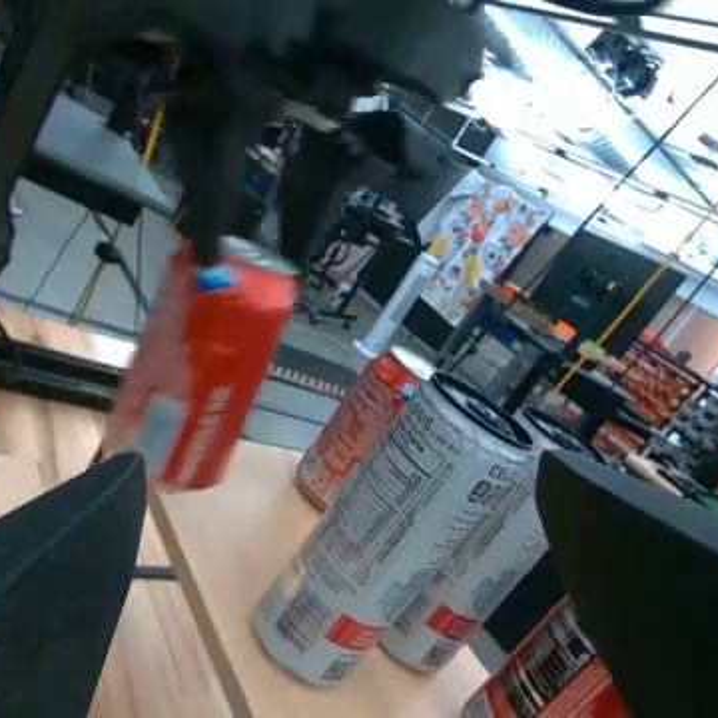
[request] To crop away whatever lies beyond the Coke can seen at (397, 371), on the side opposite the red can seen at (210, 336), which edge of the image would you trim, right or left?
[reply] right
[request] If you ran np.flipud on the photo, which side would the silver can seen at (499, 551) appear on, right or left?
[reply] right
[request] If y counts upward from the bottom of the image, does max(y of the silver can seen at (499, 551), y of the Coke can seen at (397, 371)) equal the y of the silver can seen at (499, 551)?
[reply] no
[request] Sweeping your eyes across from the left edge, would the silver can seen at (499, 551) be seen after or before the midpoint?
[reply] after
[request] Sorting items by how far they are from the camera, closest first, does the Coke can seen at (397, 371) come after the red can seen at (210, 336)?
[reply] yes
[request] From the camera's angle, does the red can seen at (210, 336) head right if it's pushed at the Coke can seen at (397, 371)?
[reply] yes
